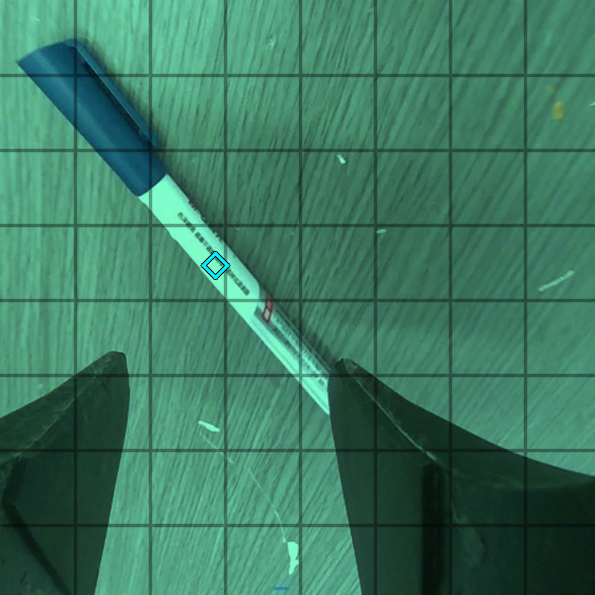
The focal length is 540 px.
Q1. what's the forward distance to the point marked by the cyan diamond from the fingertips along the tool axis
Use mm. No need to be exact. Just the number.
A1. 23

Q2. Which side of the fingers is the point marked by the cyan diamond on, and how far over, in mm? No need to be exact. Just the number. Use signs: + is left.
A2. +3

